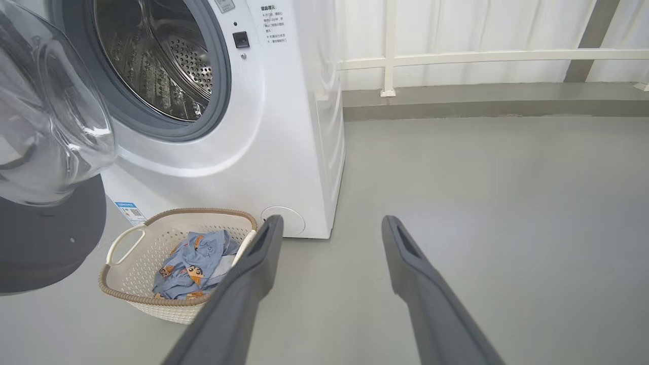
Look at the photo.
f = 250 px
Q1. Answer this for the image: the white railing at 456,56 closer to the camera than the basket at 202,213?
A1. no

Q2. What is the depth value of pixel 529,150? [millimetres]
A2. 834 millimetres

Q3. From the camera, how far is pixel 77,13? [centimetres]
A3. 40.6 centimetres

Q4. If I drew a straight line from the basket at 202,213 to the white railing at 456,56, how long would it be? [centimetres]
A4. 111.3 centimetres

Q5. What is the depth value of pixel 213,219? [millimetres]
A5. 579 millimetres

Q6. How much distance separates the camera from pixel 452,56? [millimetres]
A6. 1024 millimetres

